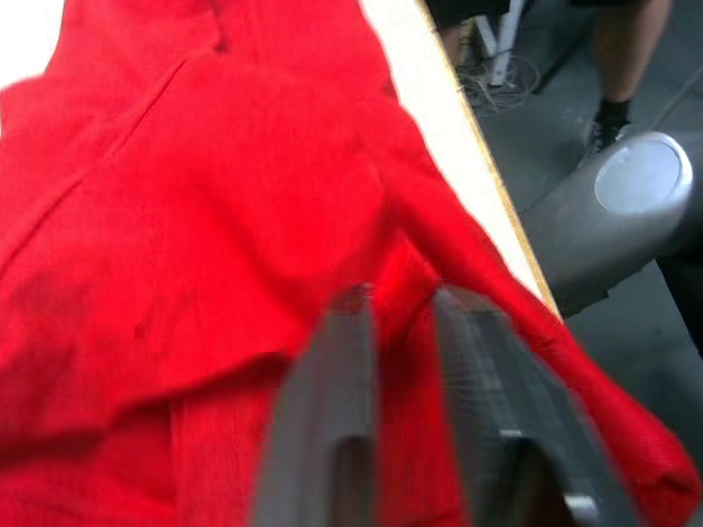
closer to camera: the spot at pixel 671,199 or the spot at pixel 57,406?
spot at pixel 57,406
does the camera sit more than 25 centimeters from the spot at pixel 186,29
No
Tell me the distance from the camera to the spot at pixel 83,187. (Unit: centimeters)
12.3
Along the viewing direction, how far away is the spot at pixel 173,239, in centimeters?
11.3
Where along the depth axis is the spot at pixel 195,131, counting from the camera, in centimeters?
12.9
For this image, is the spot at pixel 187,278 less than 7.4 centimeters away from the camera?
No
